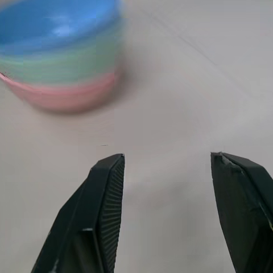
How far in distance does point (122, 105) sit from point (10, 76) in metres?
0.114

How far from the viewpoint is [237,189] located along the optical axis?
0.070 metres

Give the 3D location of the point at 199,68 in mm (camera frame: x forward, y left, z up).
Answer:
(330, -93, 101)

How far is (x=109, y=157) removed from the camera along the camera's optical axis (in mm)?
89

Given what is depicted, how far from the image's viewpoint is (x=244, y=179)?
0.224ft

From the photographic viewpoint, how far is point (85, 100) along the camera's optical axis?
246 millimetres

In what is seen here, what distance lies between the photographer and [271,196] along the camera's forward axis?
0.197 ft

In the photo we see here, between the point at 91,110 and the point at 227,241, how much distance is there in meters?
0.207

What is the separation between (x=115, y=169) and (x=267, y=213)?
4.8 cm

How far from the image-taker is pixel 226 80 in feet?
1.029

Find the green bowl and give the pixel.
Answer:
[54,65]

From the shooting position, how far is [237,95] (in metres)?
0.293

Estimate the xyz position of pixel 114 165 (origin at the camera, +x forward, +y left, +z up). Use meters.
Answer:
(0.080, 0.008, -0.010)

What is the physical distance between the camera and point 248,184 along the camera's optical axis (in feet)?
0.216
